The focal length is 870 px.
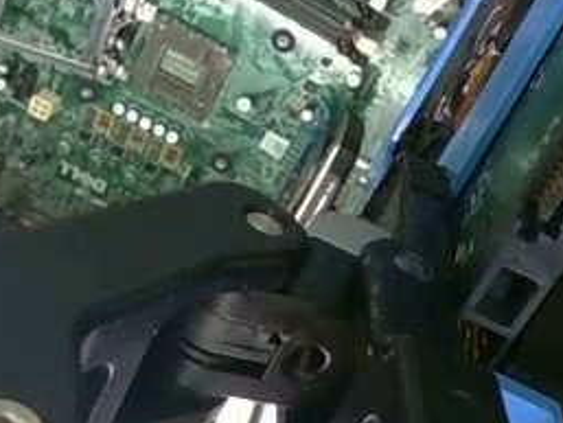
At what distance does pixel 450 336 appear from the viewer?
10.0 centimetres

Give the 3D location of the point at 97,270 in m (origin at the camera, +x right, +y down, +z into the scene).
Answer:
(-0.018, 0.006, 0.091)

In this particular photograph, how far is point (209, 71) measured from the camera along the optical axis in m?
0.452

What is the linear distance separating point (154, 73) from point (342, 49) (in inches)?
3.87

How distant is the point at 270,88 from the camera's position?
452mm

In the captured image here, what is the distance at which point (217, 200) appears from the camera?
0.110 metres

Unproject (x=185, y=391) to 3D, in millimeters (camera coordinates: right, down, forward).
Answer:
(-11, 22, 106)

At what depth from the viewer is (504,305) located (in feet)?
0.371

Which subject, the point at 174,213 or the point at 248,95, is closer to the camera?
the point at 174,213

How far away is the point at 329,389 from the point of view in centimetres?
10.9

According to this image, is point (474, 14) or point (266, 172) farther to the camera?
point (266, 172)

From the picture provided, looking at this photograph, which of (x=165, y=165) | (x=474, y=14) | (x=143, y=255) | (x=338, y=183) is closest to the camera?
(x=143, y=255)

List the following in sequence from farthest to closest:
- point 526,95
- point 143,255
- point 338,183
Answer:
point 338,183, point 526,95, point 143,255

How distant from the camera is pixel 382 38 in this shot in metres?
0.425

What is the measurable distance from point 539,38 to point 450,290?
42 millimetres

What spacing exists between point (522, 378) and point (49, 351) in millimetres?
65

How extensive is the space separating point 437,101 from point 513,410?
0.271 ft

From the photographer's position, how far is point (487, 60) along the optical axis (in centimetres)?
15.6

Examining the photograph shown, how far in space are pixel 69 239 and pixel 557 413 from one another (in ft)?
0.223

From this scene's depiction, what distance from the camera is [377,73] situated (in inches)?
17.19

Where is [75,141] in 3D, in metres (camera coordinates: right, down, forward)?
(-0.105, -0.035, 0.484)

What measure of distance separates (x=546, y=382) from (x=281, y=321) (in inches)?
1.51
